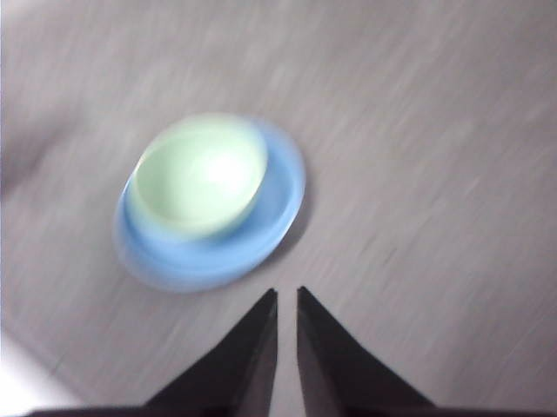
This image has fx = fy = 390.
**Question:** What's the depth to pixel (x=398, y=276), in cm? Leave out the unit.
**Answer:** 37.9

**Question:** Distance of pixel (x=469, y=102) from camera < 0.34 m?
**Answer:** Nope.

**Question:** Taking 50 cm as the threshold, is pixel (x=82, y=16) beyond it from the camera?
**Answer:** Yep.

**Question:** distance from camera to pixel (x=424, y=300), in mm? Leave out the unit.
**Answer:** 365

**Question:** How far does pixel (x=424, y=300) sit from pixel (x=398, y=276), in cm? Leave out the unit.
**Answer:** 3.1

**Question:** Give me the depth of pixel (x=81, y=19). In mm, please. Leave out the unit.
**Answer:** 678

